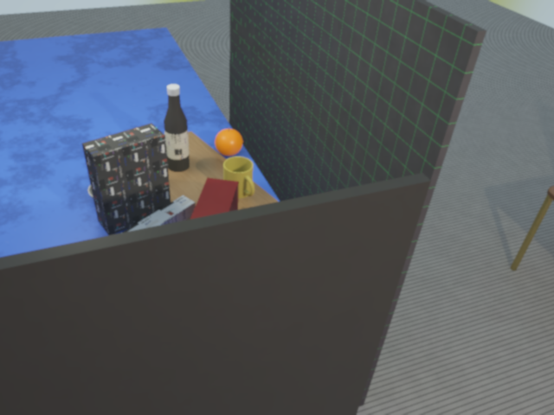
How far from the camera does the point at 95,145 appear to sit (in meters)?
1.006

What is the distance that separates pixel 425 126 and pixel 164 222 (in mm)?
628

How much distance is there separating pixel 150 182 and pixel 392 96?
0.623 metres

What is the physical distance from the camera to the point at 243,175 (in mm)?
1206

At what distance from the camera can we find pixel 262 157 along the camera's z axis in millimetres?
2226

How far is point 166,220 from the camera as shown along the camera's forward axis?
3.632 ft

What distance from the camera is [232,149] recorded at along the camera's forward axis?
1.356 metres

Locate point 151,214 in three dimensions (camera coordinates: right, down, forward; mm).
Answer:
(-286, 17, 1117)

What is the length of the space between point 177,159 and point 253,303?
673 millimetres

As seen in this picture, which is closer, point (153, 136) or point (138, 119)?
point (153, 136)

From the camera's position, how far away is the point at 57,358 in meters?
0.633

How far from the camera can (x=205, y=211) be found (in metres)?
1.043

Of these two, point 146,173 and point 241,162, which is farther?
point 241,162

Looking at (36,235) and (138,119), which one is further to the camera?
(138,119)

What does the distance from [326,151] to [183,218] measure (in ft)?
2.107

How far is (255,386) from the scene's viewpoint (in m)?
0.860

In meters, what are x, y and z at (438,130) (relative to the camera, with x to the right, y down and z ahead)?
(0.352, -0.169, 1.107)
